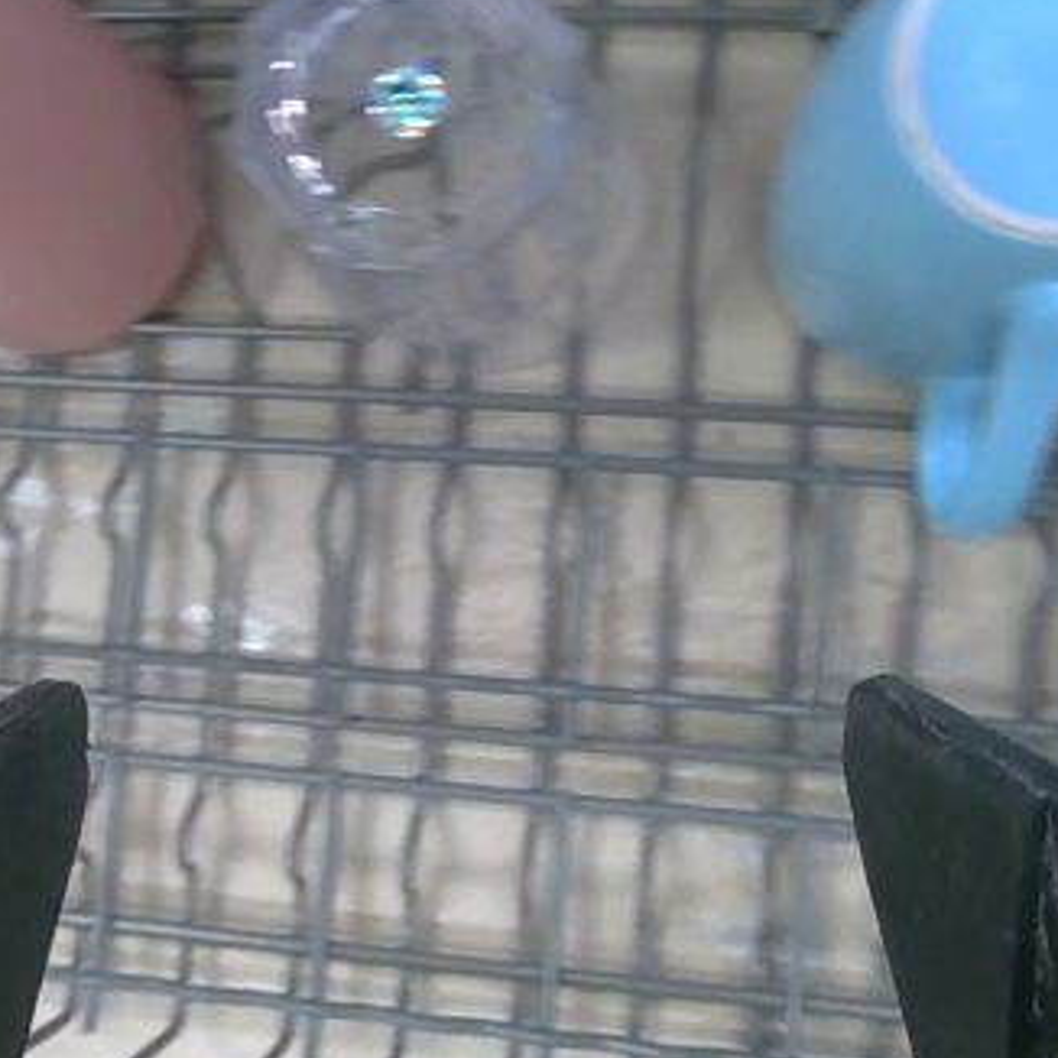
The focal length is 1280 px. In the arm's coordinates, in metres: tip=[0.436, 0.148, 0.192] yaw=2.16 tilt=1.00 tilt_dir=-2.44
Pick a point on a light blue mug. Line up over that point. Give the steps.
Light blue mug: pixel (1017, 134)
Spot straight below the gripper: (592, 699)
Offset right in the image ≈ 0.081 m
Offset up in the image ≈ 0.092 m
Image right, in the arm's axes = (cos(yaw), sin(yaw)) = (cos(2.16), sin(2.16)) = (-0.556, 0.831)
Image up, in the arm's axes = (-sin(yaw), cos(yaw)) = (-0.831, -0.556)
Move = offset right × image right + offset up × image up = 0.081 × (-0.556, 0.831) + 0.092 × (-0.831, -0.556) = (-0.121, 0.016) m
Target = tip + move = (0.436, 0.148) + (-0.121, 0.016) = (0.315, 0.164) m
Length of the move = √((-0.121)² + 0.016²) = 0.122 m
Already lined up (within 0.02 m)? 0.122 ≥ 0.02, so no
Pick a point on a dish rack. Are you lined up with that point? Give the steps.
Dish rack: pixel (468, 946)
Spot straight below the gripper: (592, 699)
Offset right in the image ≈ -0.033 m
Offset up in the image ≈ -0.062 m
Image right, in the arm's axes = (cos(yaw), sin(yaw)) = (cos(2.16), sin(2.16)) = (-0.556, 0.831)
Image up, in the arm's axes = (-sin(yaw), cos(yaw)) = (-0.831, -0.556)
Move = offset right × image right + offset up × image up = -0.033 × (-0.556, 0.831) + (-0.062) × (-0.831, -0.556) = (0.070, 0.007) m
Target = tip + move = (0.436, 0.148) + (0.070, 0.007) = (0.506, 0.155) m
Length of the move = √(0.070² + 0.007²) = 0.070 m
Lined up (within 0.02 m)? 0.070 ≥ 0.02, so no
